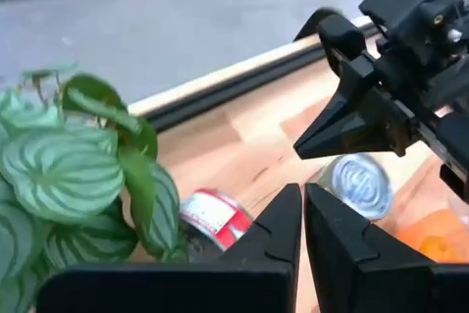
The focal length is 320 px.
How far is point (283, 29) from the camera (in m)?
1.821
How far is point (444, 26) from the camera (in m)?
0.176
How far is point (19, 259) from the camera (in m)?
0.124
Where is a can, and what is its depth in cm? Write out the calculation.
Location: (355, 179)
Opposite edges: (333, 161), (390, 204)
Size in pixels = sqrt((390 - 333)^2 + (204 - 161)^2) = 71 px
Actual size: about 7.9 cm
Distance = focal length * actual size / size in pixels = 320 * 7.9 / 71 = 35.6 cm
